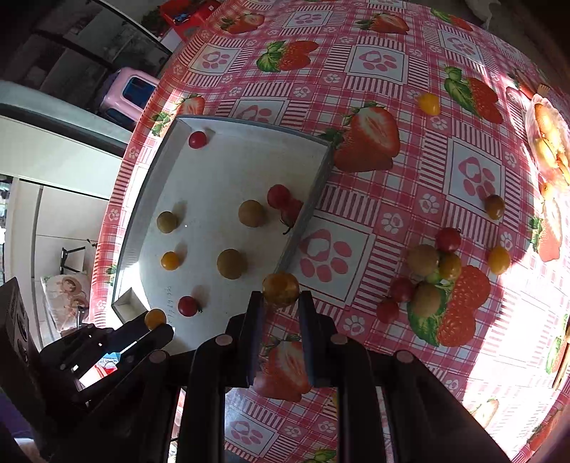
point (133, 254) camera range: 25.6 centimetres
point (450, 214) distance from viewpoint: 14.7 centimetres
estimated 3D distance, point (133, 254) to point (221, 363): 26.5 centimetres
